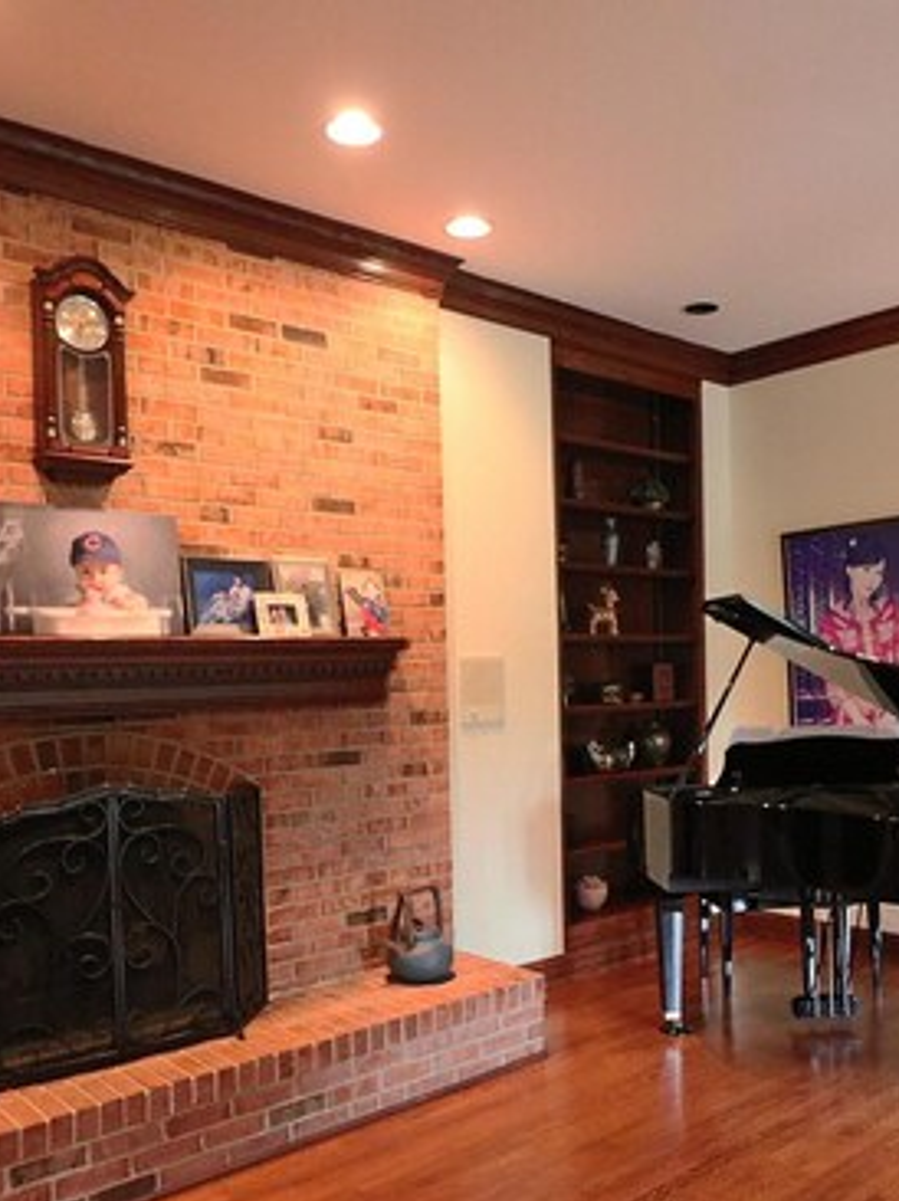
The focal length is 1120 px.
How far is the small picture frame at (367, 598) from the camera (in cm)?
403.1
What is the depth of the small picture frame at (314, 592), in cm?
388.3
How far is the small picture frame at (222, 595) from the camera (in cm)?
363.9
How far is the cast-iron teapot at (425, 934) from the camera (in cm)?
405.9
